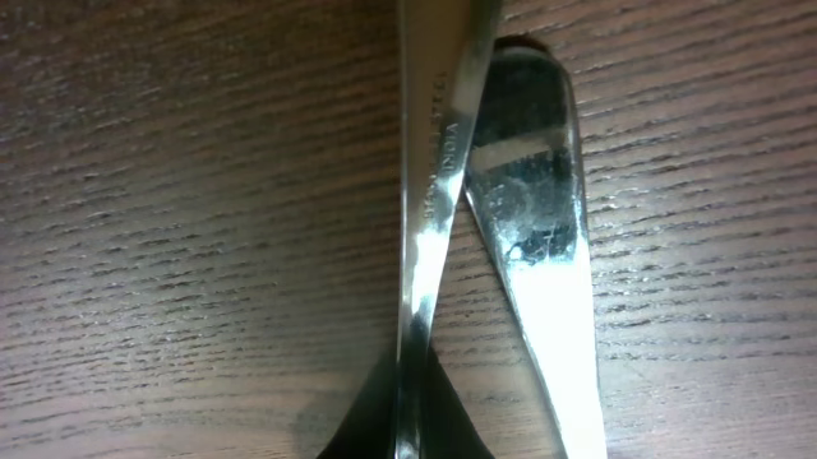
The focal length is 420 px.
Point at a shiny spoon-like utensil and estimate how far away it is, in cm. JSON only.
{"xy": [524, 177], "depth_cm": 6.8}
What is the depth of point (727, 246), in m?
0.08
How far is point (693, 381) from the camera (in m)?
0.10
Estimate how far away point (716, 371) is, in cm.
9.4
